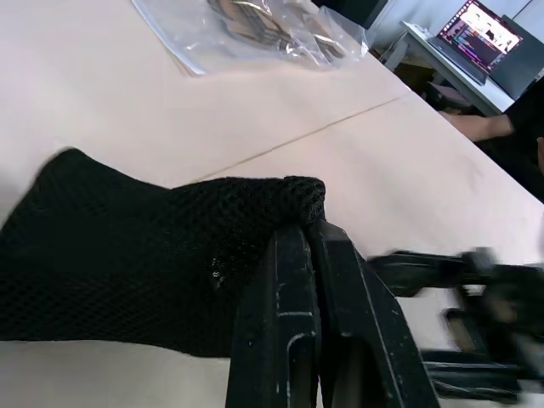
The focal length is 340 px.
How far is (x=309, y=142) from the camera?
1.154 ft

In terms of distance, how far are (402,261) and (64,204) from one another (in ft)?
0.53

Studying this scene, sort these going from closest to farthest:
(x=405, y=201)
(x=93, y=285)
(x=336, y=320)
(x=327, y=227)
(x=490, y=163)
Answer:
(x=336, y=320) < (x=327, y=227) < (x=93, y=285) < (x=405, y=201) < (x=490, y=163)

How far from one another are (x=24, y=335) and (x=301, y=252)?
12.2cm

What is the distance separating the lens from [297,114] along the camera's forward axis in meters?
0.37

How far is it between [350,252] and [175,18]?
381mm

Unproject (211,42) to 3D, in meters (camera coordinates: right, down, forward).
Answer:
(-0.068, -0.182, 0.372)

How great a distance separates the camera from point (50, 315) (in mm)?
123

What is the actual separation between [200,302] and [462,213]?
41.3 centimetres

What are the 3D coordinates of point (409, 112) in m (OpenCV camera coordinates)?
(0.228, -0.154, 0.555)

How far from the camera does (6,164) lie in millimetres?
176

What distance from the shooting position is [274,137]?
327mm

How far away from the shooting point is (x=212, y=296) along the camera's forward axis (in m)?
0.11

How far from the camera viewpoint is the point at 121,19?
0.32 meters

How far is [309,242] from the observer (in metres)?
0.08

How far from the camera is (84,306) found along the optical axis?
12.2 cm

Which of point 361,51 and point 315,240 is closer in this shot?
point 315,240

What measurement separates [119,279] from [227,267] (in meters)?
0.04

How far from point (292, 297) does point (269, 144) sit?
26.6 centimetres

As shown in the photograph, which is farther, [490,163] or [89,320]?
[490,163]

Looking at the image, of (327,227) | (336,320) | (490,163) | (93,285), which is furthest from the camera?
(490,163)

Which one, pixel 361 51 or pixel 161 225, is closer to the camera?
pixel 161 225

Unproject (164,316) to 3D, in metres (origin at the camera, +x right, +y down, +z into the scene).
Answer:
(-0.037, 0.038, 0.114)
